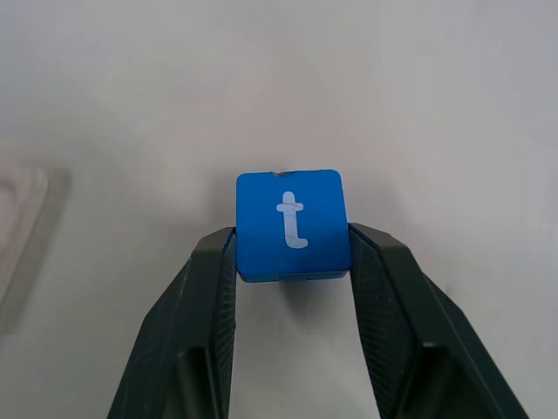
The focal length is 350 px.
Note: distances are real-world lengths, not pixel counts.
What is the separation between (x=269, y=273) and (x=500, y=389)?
0.055 metres

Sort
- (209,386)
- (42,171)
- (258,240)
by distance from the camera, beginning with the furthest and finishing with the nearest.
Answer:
1. (42,171)
2. (258,240)
3. (209,386)

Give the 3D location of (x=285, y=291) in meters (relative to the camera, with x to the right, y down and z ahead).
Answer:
(0.004, 0.027, 0.112)

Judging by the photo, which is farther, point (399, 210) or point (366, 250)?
point (399, 210)

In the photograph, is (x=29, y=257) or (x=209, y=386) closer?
(x=209, y=386)

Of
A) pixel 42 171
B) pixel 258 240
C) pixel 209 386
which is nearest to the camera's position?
pixel 209 386

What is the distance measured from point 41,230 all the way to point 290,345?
0.321ft

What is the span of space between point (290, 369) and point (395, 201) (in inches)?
2.67

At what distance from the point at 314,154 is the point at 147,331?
0.301 ft

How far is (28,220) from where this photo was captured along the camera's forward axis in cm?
12.4

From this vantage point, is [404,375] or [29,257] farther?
[29,257]

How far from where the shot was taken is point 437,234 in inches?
4.69

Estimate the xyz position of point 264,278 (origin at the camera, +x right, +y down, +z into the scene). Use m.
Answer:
(-0.003, 0.019, 0.096)

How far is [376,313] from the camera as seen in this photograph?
2.93 inches

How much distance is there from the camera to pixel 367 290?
0.080m

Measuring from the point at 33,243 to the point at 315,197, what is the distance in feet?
0.333

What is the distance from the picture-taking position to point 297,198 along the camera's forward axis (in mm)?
102

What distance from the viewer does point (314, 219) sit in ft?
0.323

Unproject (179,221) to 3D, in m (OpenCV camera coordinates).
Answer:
(-0.034, 0.004, 0.125)

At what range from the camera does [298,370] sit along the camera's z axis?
0.097 metres

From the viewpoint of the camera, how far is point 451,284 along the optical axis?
11.3 cm

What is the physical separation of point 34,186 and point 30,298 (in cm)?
4.3

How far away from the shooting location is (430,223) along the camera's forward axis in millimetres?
121
